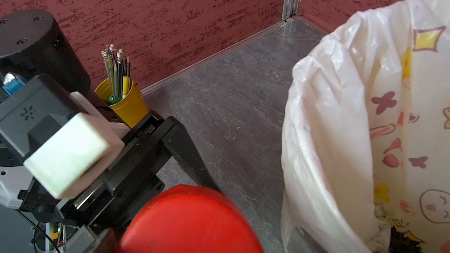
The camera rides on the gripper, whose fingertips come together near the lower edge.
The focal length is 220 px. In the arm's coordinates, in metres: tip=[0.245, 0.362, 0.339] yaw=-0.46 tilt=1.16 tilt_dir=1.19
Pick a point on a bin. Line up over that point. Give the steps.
Bin: pixel (329, 132)
Where the gripper would land: (201, 243)
Gap right in the picture: about 0.098 m
Gap up in the picture: about 0.086 m
Picture right, in the arm's axes = (cos(yaw), sin(yaw)) = (cos(-0.46), sin(-0.46)) = (0.896, -0.444)
Picture up, in the arm's axes = (-sin(yaw), cos(yaw)) = (0.444, 0.896)
Move = gap right * picture right + gap up * picture up = 0.098 * (0.896, -0.444) + 0.086 * (0.444, 0.896) = (0.126, 0.034) m
Target = tip + move = (0.245, 0.362) + (0.126, 0.034) = (0.371, 0.396) m
Distance to move = sqrt(0.126^2 + 0.034^2) = 0.131 m
Lined up to begin with (within 0.02 m)? 0.131 >= 0.02, so no
